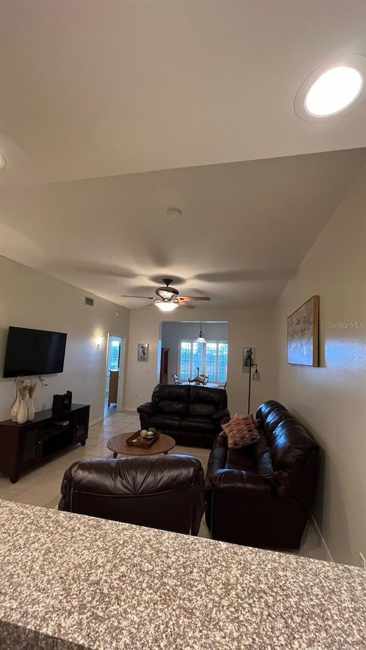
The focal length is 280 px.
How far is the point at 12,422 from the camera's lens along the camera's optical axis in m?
3.57

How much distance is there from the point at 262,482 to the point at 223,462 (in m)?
0.84

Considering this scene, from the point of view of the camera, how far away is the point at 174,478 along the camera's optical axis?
5.00 feet

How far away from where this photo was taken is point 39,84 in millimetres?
1050

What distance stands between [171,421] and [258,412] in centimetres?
152

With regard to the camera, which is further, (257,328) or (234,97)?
(257,328)

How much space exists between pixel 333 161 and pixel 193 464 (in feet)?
6.44

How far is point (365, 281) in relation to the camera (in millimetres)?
1654

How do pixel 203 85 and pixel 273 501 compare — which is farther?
pixel 273 501

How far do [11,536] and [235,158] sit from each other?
5.47 feet

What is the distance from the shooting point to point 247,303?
632cm

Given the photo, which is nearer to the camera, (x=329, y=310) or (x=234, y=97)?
(x=234, y=97)

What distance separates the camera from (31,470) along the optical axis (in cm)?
362

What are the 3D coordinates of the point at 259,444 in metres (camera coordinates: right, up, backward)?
(0.87, -1.35, -3.17)

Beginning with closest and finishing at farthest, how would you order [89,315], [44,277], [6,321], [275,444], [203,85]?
[203,85] → [275,444] → [6,321] → [44,277] → [89,315]

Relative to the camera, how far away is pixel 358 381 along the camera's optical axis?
1.73 metres

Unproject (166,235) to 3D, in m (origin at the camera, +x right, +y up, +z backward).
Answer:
(-0.17, 0.91, -2.85)

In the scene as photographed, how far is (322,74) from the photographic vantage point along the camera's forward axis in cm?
96

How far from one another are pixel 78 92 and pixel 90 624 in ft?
5.12

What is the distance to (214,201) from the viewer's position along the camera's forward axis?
2188 mm

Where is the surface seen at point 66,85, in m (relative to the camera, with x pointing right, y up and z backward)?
(-0.44, 0.90, -1.05)

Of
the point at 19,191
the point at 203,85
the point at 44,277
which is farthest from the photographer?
the point at 44,277

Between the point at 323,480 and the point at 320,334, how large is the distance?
1.22 meters
